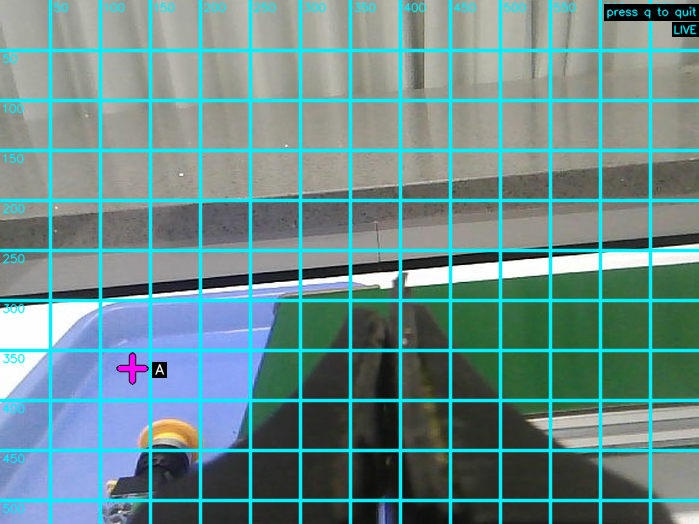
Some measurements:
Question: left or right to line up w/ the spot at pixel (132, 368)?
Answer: left

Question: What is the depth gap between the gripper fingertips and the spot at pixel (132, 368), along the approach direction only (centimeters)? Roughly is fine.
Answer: 32

